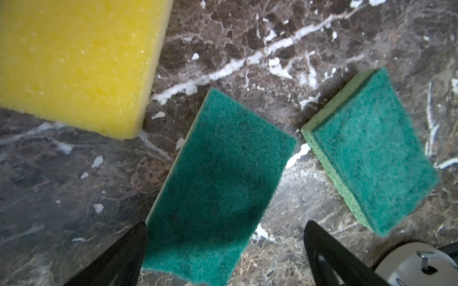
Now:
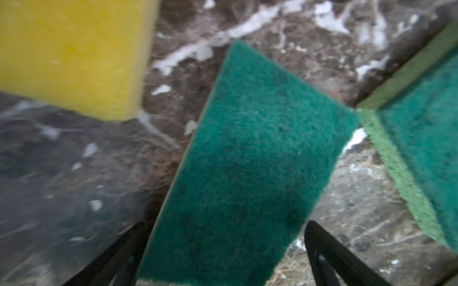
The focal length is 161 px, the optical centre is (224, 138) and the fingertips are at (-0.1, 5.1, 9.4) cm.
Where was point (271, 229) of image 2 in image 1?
[237, 222]
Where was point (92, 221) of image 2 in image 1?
[94, 223]
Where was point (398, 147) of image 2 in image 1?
[327, 156]
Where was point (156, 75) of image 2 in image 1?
[154, 105]
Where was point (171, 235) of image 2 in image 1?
[161, 227]
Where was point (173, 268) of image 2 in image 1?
[160, 256]
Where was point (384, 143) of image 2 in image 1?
[320, 154]
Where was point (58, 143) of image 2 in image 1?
[70, 157]
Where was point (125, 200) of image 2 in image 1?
[124, 203]
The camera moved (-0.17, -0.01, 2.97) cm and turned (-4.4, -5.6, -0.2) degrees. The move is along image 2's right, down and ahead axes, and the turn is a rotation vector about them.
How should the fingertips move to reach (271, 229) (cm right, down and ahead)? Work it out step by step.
Same point in image 1: (237, 222)
Lens distortion: small, but non-square pixels can throw off triangulation
Depth by eye ≈ 9.2 cm
Right of the camera ≈ 2.7 cm
Down from the camera ≈ 4.9 cm
Offset = (right, down, depth) − fingertips = (2.7, 4.9, 9.2) − (-0.1, 5.1, 9.4) = (2.8, -0.2, -0.2) cm
If I closed now, would that point be between the fingertips? maybe
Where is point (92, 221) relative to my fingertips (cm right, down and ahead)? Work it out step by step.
Same point in image 1: (94, 223)
Lens distortion: small
Corrected for the turn = (94, 223) rotated by (4.4, 5.6, 0.2) degrees = (122, 202)
Parallax in x = 122 − 92 = 30 px
Pixels from centre = 122 − 224 = -102 px
Depth = (focal length × move right − pixels from centre × move ahead) / parallax = (161 × (-0.17) − (-102) × 2.97) / 30 = (-27.37 − (-302.94)) / 30 = 275.57 / 30 = 9.2 cm
Right of the camera ≈ -7.5 cm
Down from the camera ≈ 4.5 cm
Offset = (right, down, depth) − fingertips = (-7.5, 4.5, 9.2) − (-0.1, 5.1, 9.4) = (-7.4, -0.6, -0.2) cm
If I closed now, would that point be between the fingertips? no
